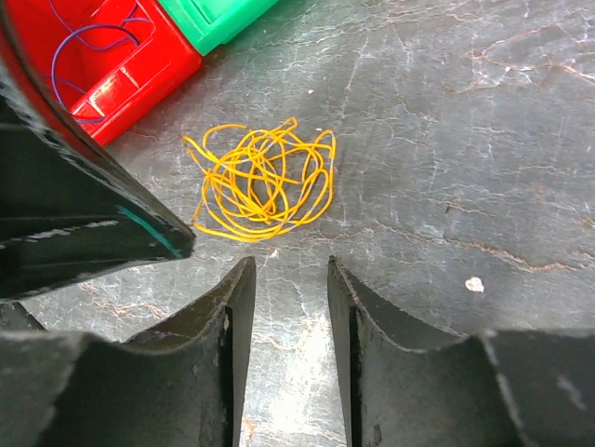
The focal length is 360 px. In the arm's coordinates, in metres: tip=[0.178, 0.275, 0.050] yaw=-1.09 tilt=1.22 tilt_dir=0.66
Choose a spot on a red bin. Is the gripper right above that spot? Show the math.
Red bin: pixel (108, 84)
Where the gripper would land: (323, 280)
Offset right in the picture ≈ -0.119 m
Offset up in the picture ≈ 0.122 m
Picture right, in the arm's axes = (cos(yaw), sin(yaw)) = (cos(-1.09), sin(-1.09)) = (0.462, -0.887)
Picture up, in the arm's axes = (-sin(yaw), cos(yaw)) = (0.887, 0.462)
Move = offset right * picture right + offset up * picture up = -0.119 * (0.462, -0.887) + 0.122 * (0.887, 0.462) = (0.053, 0.162) m
Target = tip + move = (0.178, 0.275) + (0.053, 0.162) = (0.231, 0.437) m
Length of the move = sqrt(0.053^2 + 0.162^2) = 0.170 m
Lined up (within 0.02 m)? 0.170 >= 0.02, so no
